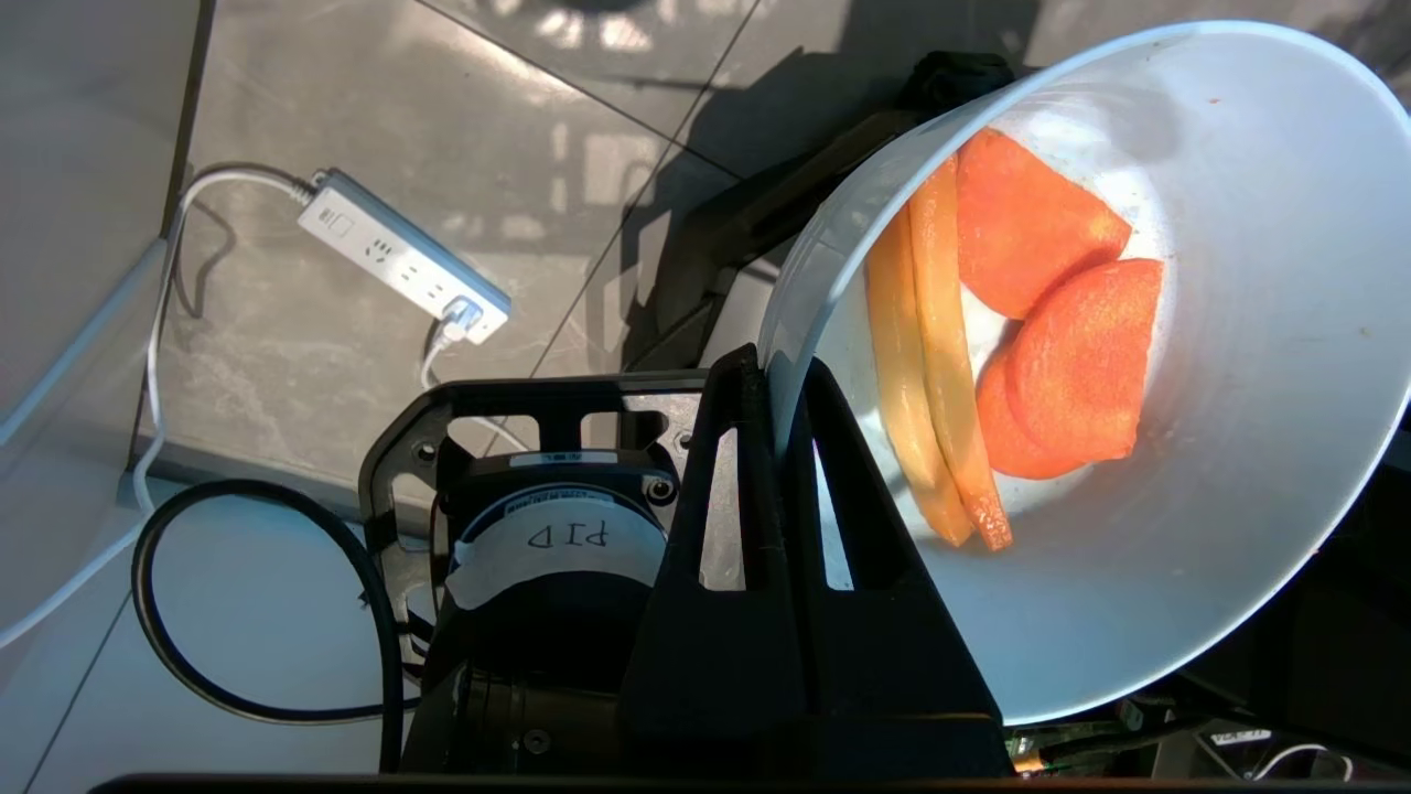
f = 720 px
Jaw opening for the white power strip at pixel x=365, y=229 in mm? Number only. 62
